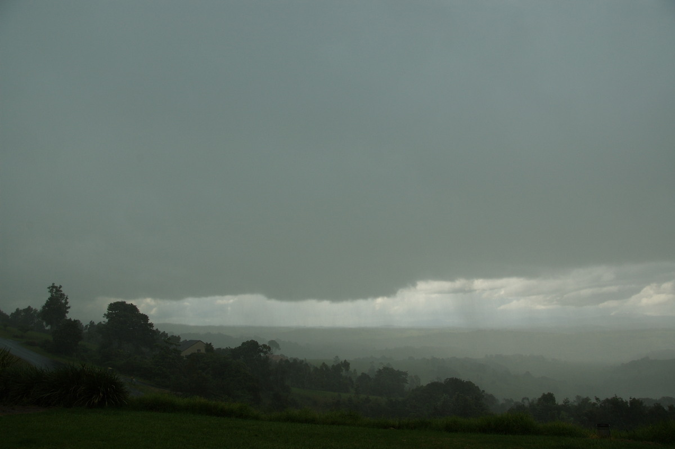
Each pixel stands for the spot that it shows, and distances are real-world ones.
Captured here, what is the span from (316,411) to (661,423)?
49.3 ft

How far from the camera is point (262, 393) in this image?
75812 millimetres

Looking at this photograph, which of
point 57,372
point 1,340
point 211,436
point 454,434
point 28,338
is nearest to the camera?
point 211,436

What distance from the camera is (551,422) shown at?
591 inches

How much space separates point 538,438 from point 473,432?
2.79 m

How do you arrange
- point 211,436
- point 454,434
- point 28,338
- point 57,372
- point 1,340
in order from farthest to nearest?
point 28,338
point 1,340
point 57,372
point 454,434
point 211,436

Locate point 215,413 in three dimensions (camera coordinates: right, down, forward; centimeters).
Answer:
(-625, 967, 1739)

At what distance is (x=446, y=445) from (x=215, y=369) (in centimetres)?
6536

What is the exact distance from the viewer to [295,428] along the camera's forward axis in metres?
14.2

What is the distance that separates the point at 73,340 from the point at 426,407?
73.7 m

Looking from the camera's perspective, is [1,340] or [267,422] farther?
[1,340]

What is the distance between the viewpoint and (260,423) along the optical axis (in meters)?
15.0

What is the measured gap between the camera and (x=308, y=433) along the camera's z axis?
13.2 metres

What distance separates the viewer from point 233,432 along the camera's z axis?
12.6 meters

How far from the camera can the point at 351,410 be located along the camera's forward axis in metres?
18.4

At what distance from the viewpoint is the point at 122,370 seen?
6250 cm

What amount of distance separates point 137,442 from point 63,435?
8.35 feet

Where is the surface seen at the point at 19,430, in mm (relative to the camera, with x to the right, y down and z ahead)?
(-10512, 6806, 11266)

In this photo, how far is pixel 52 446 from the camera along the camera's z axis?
957cm

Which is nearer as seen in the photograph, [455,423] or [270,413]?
[455,423]

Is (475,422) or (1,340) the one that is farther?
(1,340)

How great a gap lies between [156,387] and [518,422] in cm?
6147

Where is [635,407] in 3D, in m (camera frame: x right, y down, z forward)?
(38.32, 23.56, 43.78)
